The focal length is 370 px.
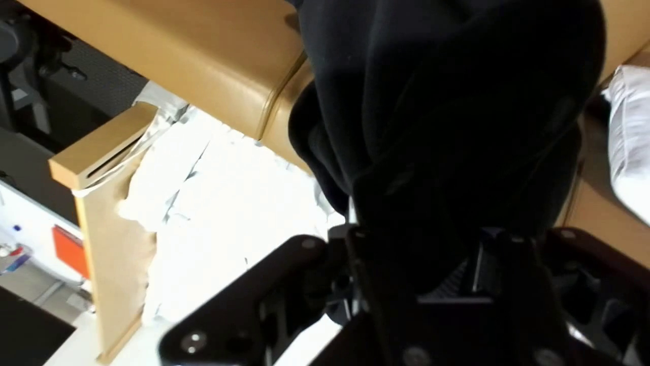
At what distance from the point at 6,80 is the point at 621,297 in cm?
151.8

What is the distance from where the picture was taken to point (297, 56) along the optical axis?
70.2 cm

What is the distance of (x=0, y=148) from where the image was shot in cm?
231.3

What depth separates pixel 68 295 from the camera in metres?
2.013

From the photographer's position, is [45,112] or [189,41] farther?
[45,112]

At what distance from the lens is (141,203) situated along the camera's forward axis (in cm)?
104.0

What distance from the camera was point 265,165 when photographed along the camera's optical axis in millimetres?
1045

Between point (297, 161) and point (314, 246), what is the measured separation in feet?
2.075

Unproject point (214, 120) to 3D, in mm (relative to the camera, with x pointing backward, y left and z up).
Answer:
(-984, 297, 167)

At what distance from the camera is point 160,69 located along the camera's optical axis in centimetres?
71.5

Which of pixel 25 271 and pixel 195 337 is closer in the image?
pixel 195 337

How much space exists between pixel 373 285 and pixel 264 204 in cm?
103.7

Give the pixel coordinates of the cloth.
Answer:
(447, 117)

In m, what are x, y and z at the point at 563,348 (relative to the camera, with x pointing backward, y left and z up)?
(-0.071, -0.045, -0.031)

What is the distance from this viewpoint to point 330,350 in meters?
0.082

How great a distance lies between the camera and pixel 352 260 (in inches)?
4.23

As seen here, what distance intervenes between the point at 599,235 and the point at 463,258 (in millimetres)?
771

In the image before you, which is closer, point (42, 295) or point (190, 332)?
point (190, 332)
